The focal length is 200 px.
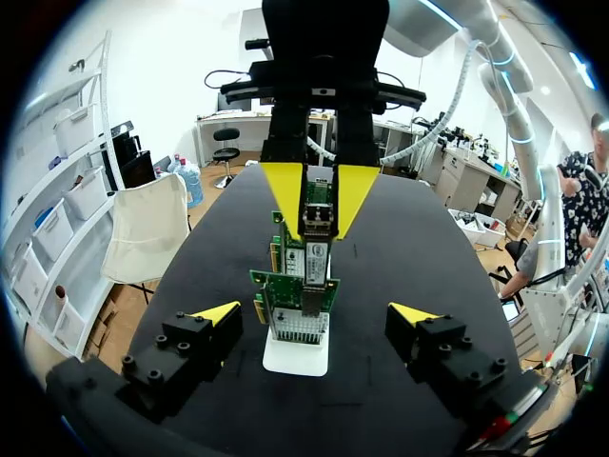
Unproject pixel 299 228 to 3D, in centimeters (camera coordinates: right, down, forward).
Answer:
(-0.7, -0.2, 10.3)

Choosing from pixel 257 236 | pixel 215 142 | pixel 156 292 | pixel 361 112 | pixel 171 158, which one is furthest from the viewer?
pixel 215 142

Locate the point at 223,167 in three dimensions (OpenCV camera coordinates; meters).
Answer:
(-1.298, -0.944, 2.563)

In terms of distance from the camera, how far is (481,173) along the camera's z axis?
1.374 metres

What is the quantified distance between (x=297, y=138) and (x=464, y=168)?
1.979 meters

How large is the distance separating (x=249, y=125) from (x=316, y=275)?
10.390 feet

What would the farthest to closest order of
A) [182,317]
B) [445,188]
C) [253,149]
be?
[253,149] > [445,188] > [182,317]

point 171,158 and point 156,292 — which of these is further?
point 171,158

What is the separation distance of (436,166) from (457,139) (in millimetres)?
470

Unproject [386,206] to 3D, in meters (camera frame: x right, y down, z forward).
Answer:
(0.199, -0.072, 0.515)

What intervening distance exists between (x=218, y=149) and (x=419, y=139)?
115.24 inches

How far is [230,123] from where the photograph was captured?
2.587 meters

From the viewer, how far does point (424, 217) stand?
0.493 m

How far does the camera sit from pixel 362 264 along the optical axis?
35.4 centimetres

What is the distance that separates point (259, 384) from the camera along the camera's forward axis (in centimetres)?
18.4

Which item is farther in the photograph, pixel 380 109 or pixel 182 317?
pixel 380 109

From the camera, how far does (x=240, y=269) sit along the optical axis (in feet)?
1.052

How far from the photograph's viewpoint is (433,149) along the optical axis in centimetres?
189.9

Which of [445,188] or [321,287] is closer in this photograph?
[321,287]

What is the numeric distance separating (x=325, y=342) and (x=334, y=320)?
0.038 meters

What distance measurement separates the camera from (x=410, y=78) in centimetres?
199.5

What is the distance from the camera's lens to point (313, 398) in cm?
17.6

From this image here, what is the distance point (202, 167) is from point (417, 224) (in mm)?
2965
